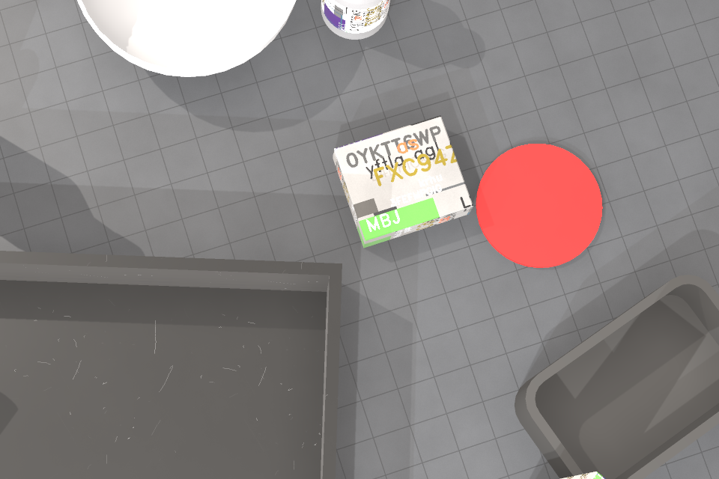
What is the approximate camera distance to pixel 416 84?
3.718 feet

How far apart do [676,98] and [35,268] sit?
1.662ft

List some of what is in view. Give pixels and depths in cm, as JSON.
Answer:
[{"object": "box", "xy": [402, 181], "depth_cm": 108.7}]

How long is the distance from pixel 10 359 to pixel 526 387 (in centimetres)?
37.7

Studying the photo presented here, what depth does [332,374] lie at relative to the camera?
39.78 inches

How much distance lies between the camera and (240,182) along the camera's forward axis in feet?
3.646

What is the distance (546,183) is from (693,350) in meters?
0.168

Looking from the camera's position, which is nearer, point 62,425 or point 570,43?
point 62,425

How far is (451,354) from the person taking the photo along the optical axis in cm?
109.3

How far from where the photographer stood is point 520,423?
1.083 m

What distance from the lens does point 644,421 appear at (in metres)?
1.087

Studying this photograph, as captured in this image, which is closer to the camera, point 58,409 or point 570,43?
point 58,409

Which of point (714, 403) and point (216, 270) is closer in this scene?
point (216, 270)

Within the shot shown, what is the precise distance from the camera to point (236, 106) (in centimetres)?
112.3

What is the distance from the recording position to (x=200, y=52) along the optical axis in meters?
1.122

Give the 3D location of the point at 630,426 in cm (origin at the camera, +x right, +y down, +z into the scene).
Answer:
(20.1, 14.0, 108.5)

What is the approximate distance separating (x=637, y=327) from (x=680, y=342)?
0.034 metres

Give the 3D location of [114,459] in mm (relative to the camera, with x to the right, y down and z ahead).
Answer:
(-179, 160, 1063)
